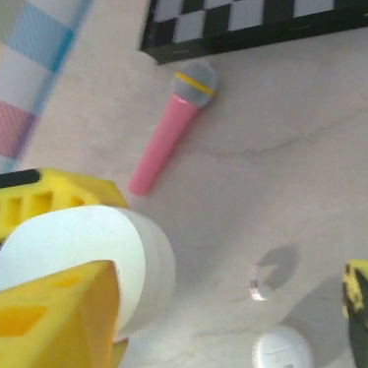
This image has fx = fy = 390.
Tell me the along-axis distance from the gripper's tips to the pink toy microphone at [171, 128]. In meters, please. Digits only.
0.347
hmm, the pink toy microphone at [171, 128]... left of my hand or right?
left
